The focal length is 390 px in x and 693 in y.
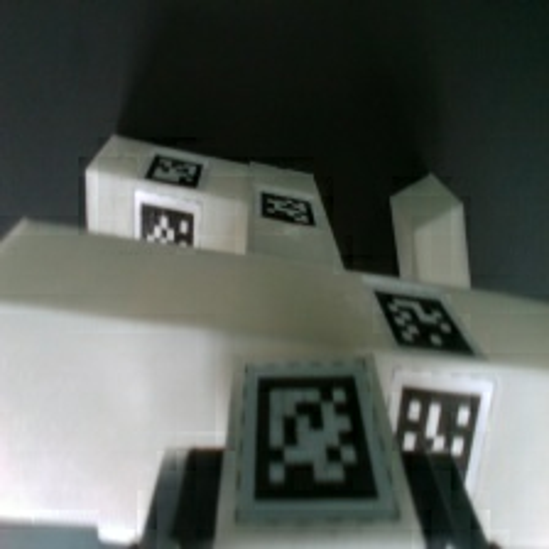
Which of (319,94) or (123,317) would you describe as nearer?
(123,317)

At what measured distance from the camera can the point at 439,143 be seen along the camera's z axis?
18.3 centimetres

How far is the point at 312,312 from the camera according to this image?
0.10 m

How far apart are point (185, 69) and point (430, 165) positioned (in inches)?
4.57

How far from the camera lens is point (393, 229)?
0.624 feet

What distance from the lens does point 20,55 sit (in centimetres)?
16.4

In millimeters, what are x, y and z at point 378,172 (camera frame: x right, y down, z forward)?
(48, -26, 184)

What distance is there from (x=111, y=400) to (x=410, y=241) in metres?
0.12

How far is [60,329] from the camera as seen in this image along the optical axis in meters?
0.09

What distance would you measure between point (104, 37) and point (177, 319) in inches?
4.33

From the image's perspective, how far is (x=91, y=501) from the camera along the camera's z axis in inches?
3.74

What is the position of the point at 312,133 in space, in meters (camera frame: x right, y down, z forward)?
(0.016, -0.035, 0.178)

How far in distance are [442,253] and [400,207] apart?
0.93 inches

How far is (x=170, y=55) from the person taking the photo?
16.8 centimetres

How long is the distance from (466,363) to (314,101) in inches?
4.05

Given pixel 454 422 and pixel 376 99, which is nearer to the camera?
pixel 454 422

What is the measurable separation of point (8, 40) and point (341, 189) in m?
0.15

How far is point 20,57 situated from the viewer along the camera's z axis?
0.16 metres

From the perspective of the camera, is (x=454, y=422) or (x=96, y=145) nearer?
(x=454, y=422)

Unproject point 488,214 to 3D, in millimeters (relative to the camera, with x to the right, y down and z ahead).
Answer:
(104, -15, 192)

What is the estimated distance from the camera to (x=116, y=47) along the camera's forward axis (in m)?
0.17
